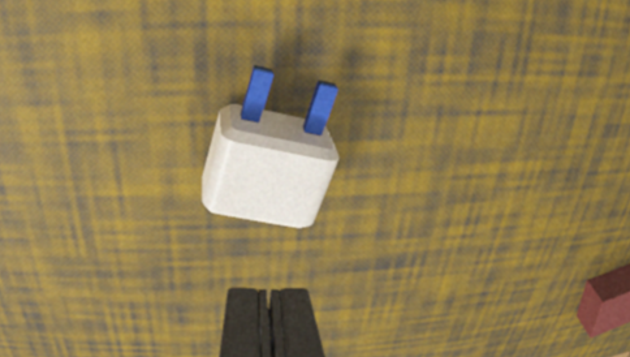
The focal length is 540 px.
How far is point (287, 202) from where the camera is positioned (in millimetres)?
183

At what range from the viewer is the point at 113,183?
7.74 inches

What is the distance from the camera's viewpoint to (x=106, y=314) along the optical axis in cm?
23.4

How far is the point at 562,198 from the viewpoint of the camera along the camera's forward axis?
0.24 meters

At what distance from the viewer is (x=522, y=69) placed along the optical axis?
0.659ft

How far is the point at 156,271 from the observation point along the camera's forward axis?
0.22 meters

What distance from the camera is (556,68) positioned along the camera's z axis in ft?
0.67

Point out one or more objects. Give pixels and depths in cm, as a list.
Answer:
- block (618, 296): 26.6 cm
- plug (271, 158): 17.3 cm

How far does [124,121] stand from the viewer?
184 millimetres

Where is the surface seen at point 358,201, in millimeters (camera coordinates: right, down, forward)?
(18, 9, 220)
